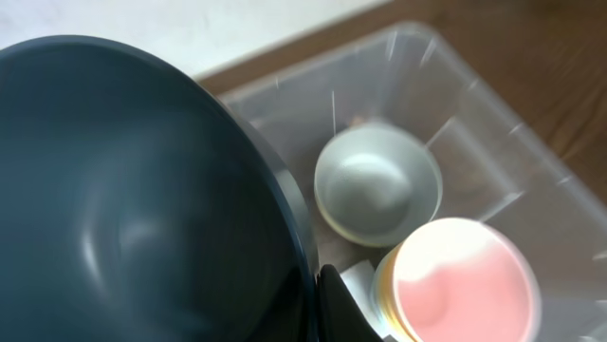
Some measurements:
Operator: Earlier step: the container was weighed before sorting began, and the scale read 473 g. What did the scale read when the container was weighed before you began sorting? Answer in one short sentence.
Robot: The scale read 473 g.
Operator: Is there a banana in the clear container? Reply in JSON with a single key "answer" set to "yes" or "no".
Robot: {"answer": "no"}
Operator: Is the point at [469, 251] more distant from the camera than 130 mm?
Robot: Yep.
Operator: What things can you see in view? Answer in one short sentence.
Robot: I can see a large dark blue round object, a clear plastic container, a pale grey cup and a cup with a pink inside.
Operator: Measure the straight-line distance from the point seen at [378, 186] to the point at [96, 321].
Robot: 274 mm.
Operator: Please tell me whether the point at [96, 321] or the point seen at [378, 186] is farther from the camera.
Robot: The point seen at [378, 186].
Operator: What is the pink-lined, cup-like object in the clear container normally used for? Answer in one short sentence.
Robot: A cup like that is normally used for holding a drink.
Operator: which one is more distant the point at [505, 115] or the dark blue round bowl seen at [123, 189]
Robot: The point at [505, 115].
